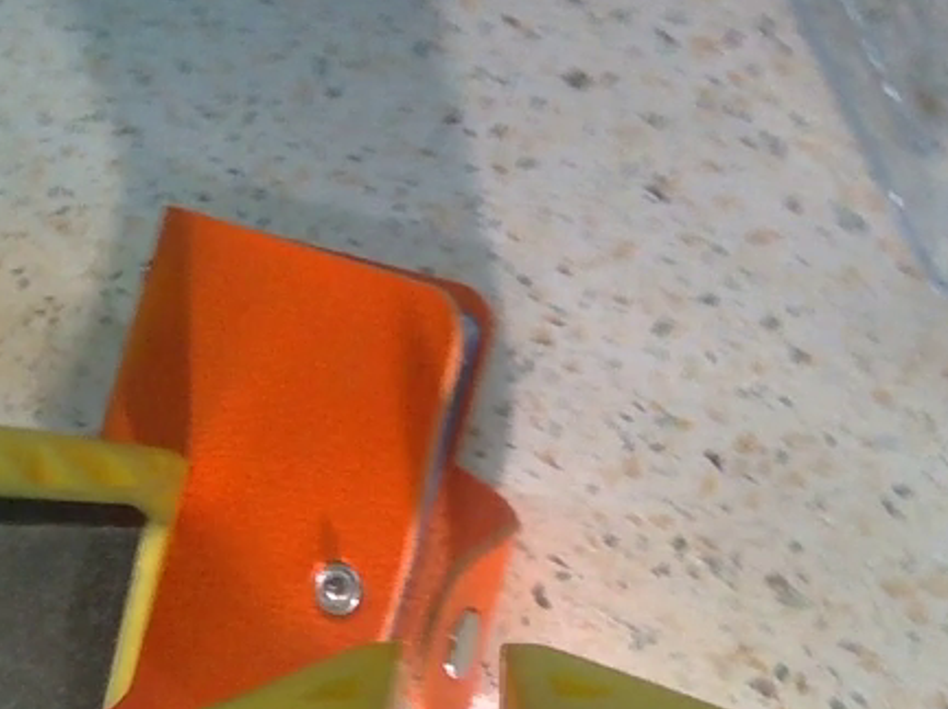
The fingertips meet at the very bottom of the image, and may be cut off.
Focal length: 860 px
How far is the small orange-red folding wallet from the end effector fingertips?
a. 26 centimeters
b. 13 centimeters
c. 6 centimeters
d. 53 centimeters

c

